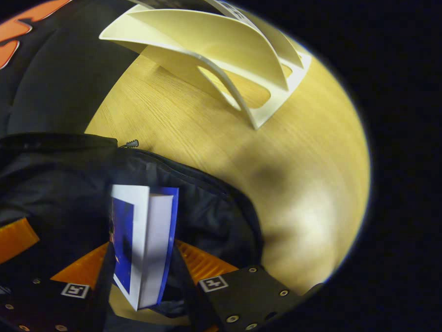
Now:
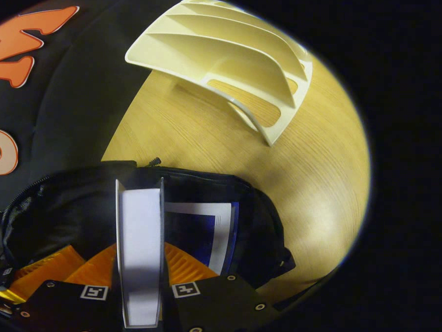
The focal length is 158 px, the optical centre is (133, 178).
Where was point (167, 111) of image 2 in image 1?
[144, 92]
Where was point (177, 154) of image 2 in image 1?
[149, 135]
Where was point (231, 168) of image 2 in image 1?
[206, 153]
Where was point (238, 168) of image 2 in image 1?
[214, 152]
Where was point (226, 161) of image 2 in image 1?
[201, 144]
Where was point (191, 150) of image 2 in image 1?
[163, 132]
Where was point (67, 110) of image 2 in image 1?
[45, 91]
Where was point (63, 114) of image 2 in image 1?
[41, 94]
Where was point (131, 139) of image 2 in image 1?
[107, 120]
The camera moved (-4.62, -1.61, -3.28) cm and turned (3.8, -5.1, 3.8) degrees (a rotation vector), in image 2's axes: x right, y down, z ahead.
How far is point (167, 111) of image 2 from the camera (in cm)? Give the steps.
Same point in image 1: (144, 92)
Lens distortion: too large to triangulate
Estimated depth ≈ 37.1 cm
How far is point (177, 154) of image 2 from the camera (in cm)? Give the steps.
Same point in image 1: (149, 135)
Lens distortion: too large to triangulate
Estimated depth ≈ 33.4 cm
